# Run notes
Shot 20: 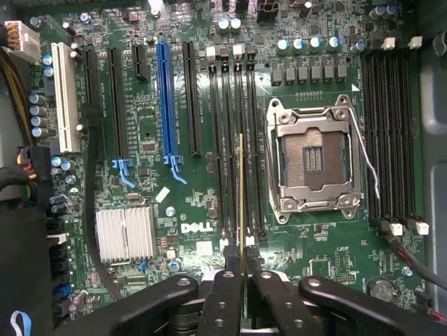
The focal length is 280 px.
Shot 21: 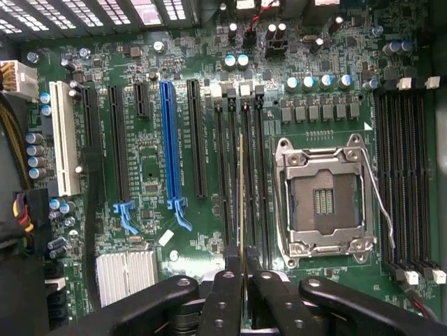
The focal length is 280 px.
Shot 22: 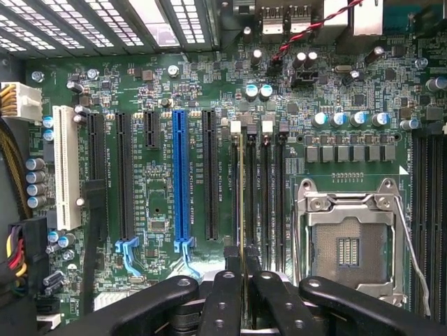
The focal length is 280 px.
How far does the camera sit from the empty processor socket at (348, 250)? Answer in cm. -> ~19.2 cm
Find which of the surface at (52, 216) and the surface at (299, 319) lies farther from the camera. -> the surface at (52, 216)
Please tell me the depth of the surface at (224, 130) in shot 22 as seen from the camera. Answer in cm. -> ~19.5 cm
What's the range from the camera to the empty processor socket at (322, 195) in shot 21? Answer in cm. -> ~21.7 cm
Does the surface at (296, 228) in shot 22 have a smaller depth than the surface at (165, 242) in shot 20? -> yes
